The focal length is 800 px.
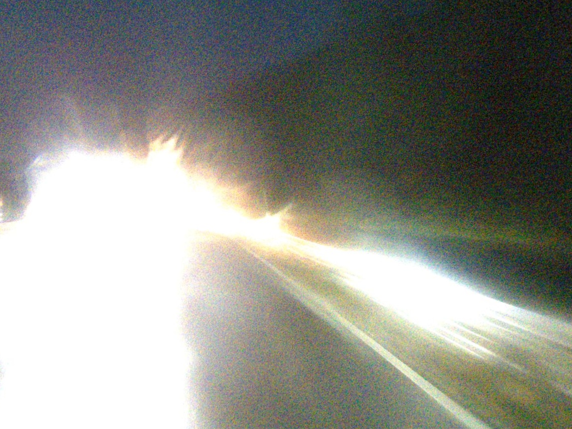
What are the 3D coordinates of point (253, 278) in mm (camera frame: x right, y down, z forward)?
(-675, 1268, 16528)

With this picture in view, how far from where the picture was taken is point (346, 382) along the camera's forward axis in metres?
7.11

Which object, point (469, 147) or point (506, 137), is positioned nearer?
point (506, 137)

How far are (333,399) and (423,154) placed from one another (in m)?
20.0

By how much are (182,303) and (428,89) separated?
15282 millimetres

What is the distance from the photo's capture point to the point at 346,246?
21.7 m

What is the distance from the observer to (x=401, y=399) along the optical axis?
6584mm

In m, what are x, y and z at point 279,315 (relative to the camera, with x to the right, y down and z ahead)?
(-0.10, 1.36, 11.45)

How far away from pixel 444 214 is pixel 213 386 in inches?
519

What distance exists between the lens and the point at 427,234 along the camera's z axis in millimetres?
17661

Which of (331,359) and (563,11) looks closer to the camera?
(331,359)

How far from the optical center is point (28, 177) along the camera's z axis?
35644 millimetres

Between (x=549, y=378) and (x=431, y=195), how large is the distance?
15.5m

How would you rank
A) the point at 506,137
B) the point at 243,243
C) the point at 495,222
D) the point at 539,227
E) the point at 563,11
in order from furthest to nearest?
1. the point at 243,243
2. the point at 563,11
3. the point at 506,137
4. the point at 495,222
5. the point at 539,227

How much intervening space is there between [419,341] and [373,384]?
68.7 inches

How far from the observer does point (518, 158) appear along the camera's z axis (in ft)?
62.5

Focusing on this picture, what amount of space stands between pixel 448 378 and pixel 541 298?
4.23m

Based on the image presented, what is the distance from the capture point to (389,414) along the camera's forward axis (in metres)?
6.21

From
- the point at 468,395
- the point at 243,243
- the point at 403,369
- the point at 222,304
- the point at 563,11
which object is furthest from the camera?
the point at 243,243

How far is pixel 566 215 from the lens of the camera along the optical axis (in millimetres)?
13543

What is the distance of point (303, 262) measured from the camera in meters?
18.8

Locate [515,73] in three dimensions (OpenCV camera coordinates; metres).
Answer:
(7.42, -4.39, 26.63)
